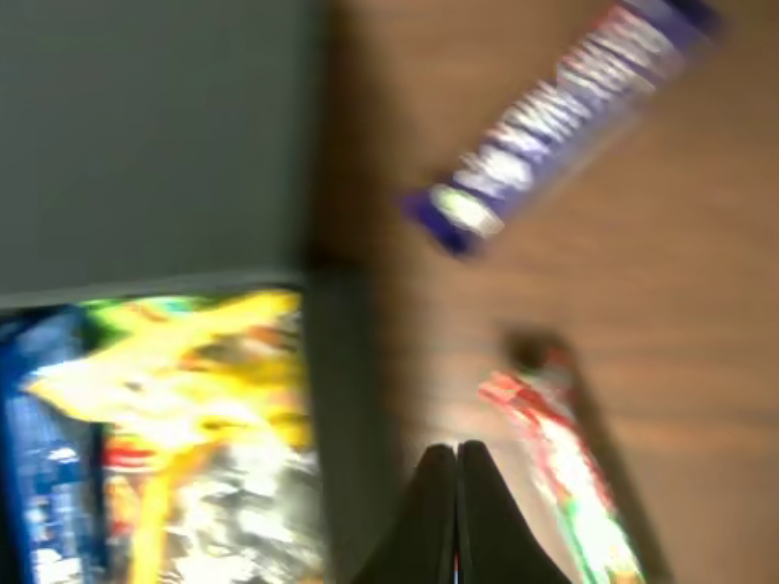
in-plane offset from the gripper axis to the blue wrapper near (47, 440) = left 19 cm and down 10 cm
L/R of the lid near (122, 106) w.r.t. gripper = left
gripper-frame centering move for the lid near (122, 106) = left 14 cm and up 5 cm
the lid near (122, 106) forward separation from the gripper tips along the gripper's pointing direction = 17 cm
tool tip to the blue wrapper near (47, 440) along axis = 12 cm
